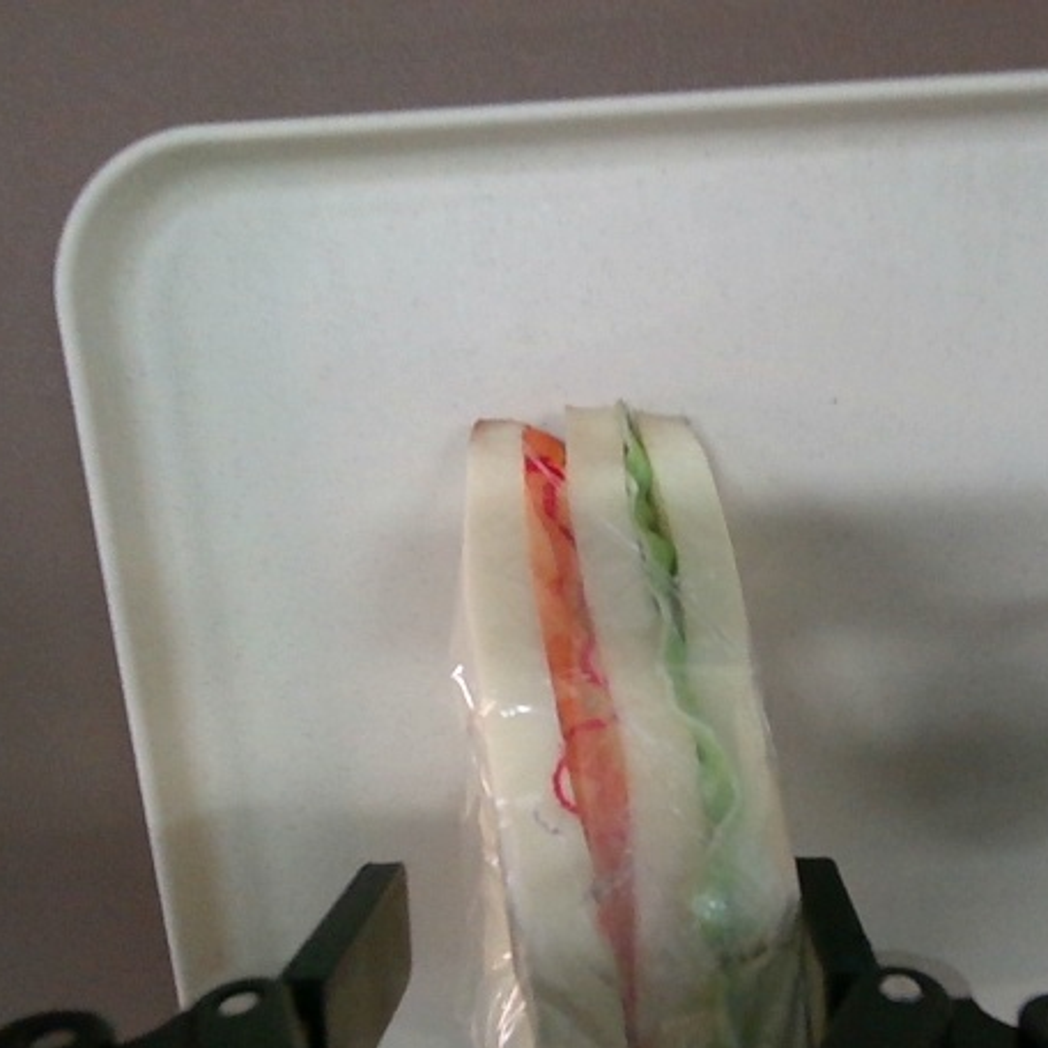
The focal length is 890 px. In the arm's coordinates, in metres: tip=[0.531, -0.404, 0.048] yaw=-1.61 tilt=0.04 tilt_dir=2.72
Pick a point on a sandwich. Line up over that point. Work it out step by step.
Sandwich: at (637, 837)
Going straight down, the gripper lands at: (591, 850)
Error right in the picture ≈ 0.010 m
Error up in the picture ≈ 0.021 m
Picture right, in the arm's axes = (cos(yaw), sin(yaw)) = (cos(-1.61), sin(-1.61)) = (-0.039, -0.999)
Picture up, in the arm's axes = (-sin(yaw), cos(yaw)) = (0.999, -0.039)
Move = error right × picture right + error up × picture up = 0.010 × (-0.039, -0.999) + 0.021 × (0.999, -0.039) = (0.021, -0.011) m
Target = tip + move = (0.531, -0.404) + (0.021, -0.011) = (0.552, -0.415) m
Distance to move = √(0.021² + (-0.011)²) = 0.024 m
Lined up to begin with (within 0.02 m)? 0.024 ≥ 0.02, so no
